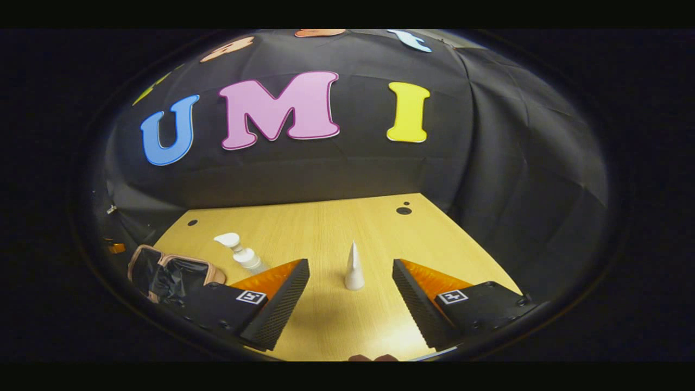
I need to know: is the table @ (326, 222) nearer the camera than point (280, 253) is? No.
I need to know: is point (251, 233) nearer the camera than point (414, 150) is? Yes.
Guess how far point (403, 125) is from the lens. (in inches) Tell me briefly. The camera sees point (403, 125) at a depth of 22.2in.
